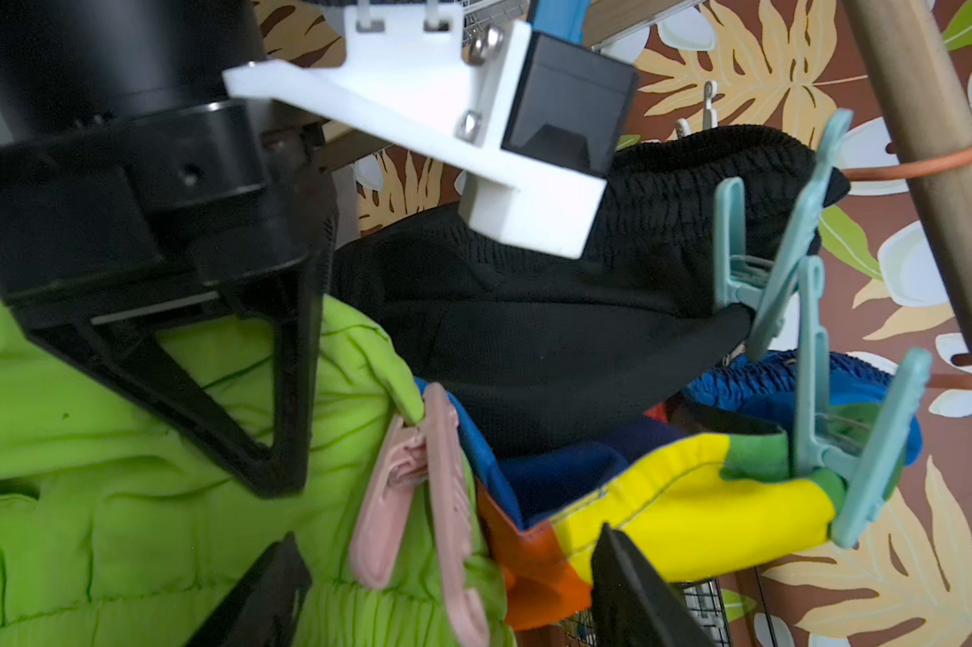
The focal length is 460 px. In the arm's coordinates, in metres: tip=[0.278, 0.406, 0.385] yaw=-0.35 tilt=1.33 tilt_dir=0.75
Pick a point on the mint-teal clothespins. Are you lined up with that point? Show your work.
Mint-teal clothespins: pixel (798, 231)
Going straight down, the gripper lands at: (369, 572)
Gap right in the picture ≈ 0.052 m
Gap up in the picture ≈ 0.087 m
Picture right, in the arm's axes = (cos(yaw), sin(yaw)) = (cos(-0.35), sin(-0.35)) = (0.939, -0.343)
Picture up, in the arm's axes = (-sin(yaw), cos(yaw)) = (0.343, 0.939)
Move = gap right × picture right + gap up × picture up = 0.052 × (0.939, -0.343) + 0.087 × (0.343, 0.939) = (0.079, 0.064) m
New position = tip + move = (0.278, 0.406) + (0.079, 0.064) = (0.357, 0.470) m
Length of the move = √(0.079² + 0.064²) = 0.102 m
Lined up (within 0.02 m)? 0.102 ≥ 0.02, so no
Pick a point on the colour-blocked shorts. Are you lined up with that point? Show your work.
Colour-blocked shorts: pixel (695, 497)
Going straight down, the gripper lands at: (369, 572)
Gap right in the picture ≈ 0.057 m
Gap up in the picture ≈ 0.020 m
Picture right, in the arm's axes = (cos(yaw), sin(yaw)) = (cos(-0.35), sin(-0.35)) = (0.939, -0.343)
Picture up, in the arm's axes = (-sin(yaw), cos(yaw)) = (0.343, 0.939)
Move = gap right × picture right + gap up × picture up = 0.057 × (0.939, -0.343) + 0.020 × (0.343, 0.939) = (0.060, -0.001) m
New position = tip + move = (0.278, 0.406) + (0.060, -0.001) = (0.338, 0.405) m
Length of the move = √(0.060² + (-0.001)²) = 0.060 m
Lined up (within 0.02 m)? 0.060 ≥ 0.02, so no
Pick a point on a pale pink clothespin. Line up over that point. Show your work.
Pale pink clothespin: pixel (453, 504)
Going straight down, the gripper lands at: (369, 572)
Gap right in the picture ≈ 0.002 m
Gap up in the picture ≈ 0.012 m
Picture right, in the arm's axes = (cos(yaw), sin(yaw)) = (cos(-0.35), sin(-0.35)) = (0.939, -0.343)
Picture up, in the arm's axes = (-sin(yaw), cos(yaw)) = (0.343, 0.939)
Move = gap right × picture right + gap up × picture up = 0.002 × (0.939, -0.343) + 0.012 × (0.343, 0.939) = (0.006, 0.011) m
New position = tip + move = (0.278, 0.406) + (0.006, 0.011) = (0.284, 0.417) m
Length of the move = √(0.006² + 0.011²) = 0.013 m
Lined up to begin with (within 0.02 m)? 0.013 < 0.02, so yes
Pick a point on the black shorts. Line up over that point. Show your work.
Black shorts: pixel (529, 317)
Going straight down, the gripper lands at: (369, 572)
Gap right in the picture ≈ 0.080 m
Gap up in the picture ≈ 0.099 m
Picture right, in the arm's axes = (cos(yaw), sin(yaw)) = (cos(-0.35), sin(-0.35)) = (0.939, -0.343)
Picture up, in the arm's axes = (-sin(yaw), cos(yaw)) = (0.343, 0.939)
Move = gap right × picture right + gap up × picture up = 0.080 × (0.939, -0.343) + 0.099 × (0.343, 0.939) = (0.109, 0.066) m
New position = tip + move = (0.278, 0.406) + (0.109, 0.066) = (0.387, 0.472) m
Length of the move = √(0.109² + 0.066²) = 0.127 m
Lined up to begin with (within 0.02 m)? 0.127 ≥ 0.02, so no
